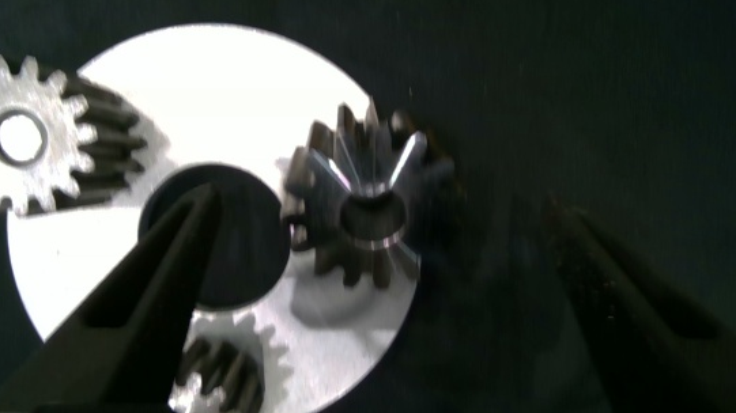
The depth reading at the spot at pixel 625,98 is 0.16m.
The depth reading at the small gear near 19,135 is 0.11m.
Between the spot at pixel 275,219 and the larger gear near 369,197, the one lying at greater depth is the spot at pixel 275,219.
